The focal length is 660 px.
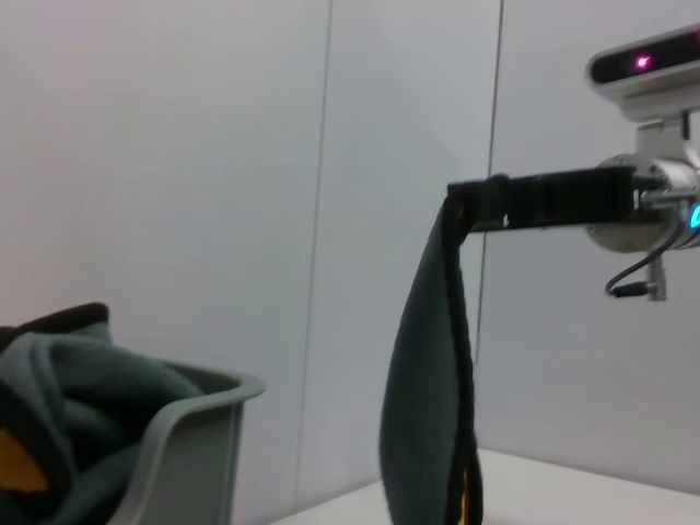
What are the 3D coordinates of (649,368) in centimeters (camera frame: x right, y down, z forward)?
(37.5, 12.6, 82.4)

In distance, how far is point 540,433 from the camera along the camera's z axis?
0.90 m

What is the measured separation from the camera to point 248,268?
0.56 metres

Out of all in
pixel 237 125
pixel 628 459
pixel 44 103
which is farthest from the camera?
pixel 628 459

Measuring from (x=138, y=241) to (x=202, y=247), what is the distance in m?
0.06

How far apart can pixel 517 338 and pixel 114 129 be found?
0.63 metres

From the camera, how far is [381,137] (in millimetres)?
717

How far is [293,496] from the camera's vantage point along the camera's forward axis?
62.6 centimetres

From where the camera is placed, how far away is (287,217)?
0.60 metres

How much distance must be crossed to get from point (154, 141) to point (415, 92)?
0.38m

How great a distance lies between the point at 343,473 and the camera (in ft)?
2.27

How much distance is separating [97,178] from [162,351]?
0.443ft

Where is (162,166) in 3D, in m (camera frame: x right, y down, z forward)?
(-0.132, -0.072, 0.490)

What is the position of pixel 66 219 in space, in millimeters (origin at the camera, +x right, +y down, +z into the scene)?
(-178, -30, 432)

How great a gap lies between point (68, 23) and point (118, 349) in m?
0.27

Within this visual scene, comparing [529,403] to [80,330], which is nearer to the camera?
[80,330]

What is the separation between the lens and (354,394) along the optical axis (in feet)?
2.29

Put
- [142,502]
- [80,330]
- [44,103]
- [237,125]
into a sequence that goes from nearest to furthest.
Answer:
1. [142,502]
2. [80,330]
3. [44,103]
4. [237,125]

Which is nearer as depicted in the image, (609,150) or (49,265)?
(49,265)

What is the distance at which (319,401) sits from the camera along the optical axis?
0.65 metres

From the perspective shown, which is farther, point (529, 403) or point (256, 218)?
point (529, 403)

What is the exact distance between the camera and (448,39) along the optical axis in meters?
0.83

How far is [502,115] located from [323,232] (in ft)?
1.38
